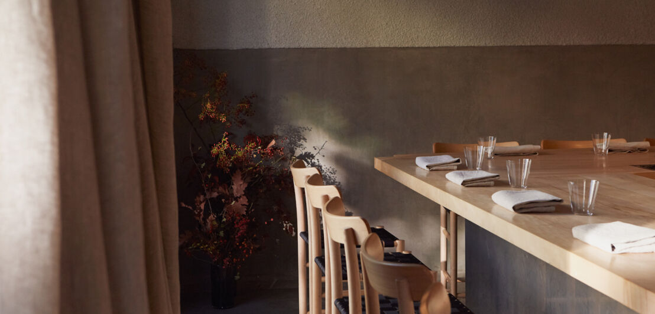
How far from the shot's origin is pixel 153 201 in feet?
2.77

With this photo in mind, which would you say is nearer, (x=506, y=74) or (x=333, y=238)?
(x=333, y=238)

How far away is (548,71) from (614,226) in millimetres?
3259

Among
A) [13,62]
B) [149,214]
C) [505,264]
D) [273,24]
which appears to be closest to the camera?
[13,62]

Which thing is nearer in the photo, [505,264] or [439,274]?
[505,264]

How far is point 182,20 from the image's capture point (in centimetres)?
394

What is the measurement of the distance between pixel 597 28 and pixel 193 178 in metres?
3.31

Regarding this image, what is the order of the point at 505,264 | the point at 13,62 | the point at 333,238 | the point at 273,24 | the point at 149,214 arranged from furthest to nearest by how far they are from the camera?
the point at 273,24, the point at 505,264, the point at 333,238, the point at 149,214, the point at 13,62

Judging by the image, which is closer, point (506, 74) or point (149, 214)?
point (149, 214)

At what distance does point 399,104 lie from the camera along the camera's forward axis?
4.15 metres

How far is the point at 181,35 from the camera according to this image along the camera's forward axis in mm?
3947

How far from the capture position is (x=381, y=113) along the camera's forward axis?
13.6 ft

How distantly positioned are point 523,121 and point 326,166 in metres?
1.59

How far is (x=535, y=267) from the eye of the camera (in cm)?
203

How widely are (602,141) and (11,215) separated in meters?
2.89

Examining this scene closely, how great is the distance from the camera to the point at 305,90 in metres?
4.09

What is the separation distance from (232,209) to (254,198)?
1.04ft

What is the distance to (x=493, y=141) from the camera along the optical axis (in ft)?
9.05

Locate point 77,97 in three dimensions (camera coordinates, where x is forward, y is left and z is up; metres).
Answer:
(0.68, 0.32, 0.08)

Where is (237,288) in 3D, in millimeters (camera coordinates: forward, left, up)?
(4059, 677, -998)

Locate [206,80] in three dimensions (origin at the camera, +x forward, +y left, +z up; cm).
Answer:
(393, 89, 56)

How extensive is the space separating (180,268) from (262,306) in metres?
0.75

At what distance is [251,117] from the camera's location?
4035 millimetres
